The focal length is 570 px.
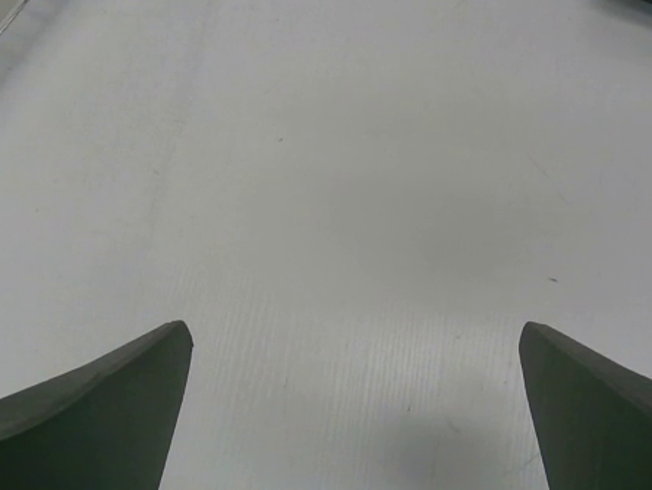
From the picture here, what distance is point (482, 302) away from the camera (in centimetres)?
35.8

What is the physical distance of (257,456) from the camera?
36.6cm

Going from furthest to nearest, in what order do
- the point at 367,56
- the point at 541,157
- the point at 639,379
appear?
the point at 367,56, the point at 541,157, the point at 639,379

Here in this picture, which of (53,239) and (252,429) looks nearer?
(252,429)

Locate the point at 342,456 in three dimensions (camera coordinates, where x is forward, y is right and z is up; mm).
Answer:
(353, 10, -133)

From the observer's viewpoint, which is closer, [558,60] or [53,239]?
[558,60]

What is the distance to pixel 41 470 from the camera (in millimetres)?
83

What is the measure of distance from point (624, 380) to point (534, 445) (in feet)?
0.851

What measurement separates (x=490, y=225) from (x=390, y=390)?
125mm

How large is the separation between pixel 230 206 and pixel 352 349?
5.39 inches

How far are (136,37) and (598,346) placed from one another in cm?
41.7

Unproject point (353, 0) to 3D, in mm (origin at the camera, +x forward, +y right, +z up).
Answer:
(440, 21, 184)

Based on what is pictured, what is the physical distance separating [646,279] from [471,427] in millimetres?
141

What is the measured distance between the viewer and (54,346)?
16.55 inches

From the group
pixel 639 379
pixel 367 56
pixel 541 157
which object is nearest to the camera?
pixel 639 379

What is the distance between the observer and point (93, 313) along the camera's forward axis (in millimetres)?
420

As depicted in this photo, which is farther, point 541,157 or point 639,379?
point 541,157

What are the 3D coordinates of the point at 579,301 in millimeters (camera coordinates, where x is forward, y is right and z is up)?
(345, 157, -35)

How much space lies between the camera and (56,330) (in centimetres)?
42.4

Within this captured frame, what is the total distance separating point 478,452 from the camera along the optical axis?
0.336 meters

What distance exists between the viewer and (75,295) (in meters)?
0.427

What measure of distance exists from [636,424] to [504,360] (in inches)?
10.73

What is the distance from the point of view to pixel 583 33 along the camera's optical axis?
39.1 cm
